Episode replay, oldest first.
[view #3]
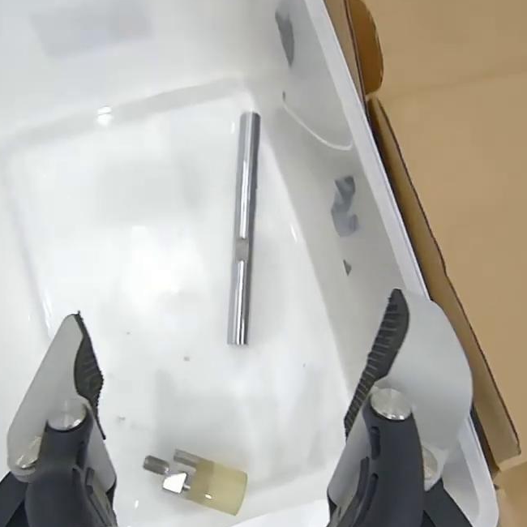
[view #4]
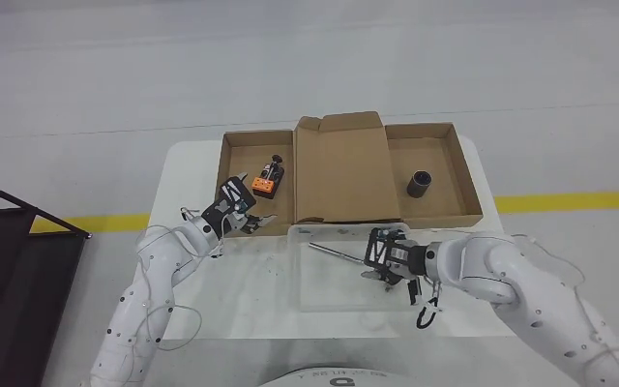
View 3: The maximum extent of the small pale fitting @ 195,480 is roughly 6 centimetres.
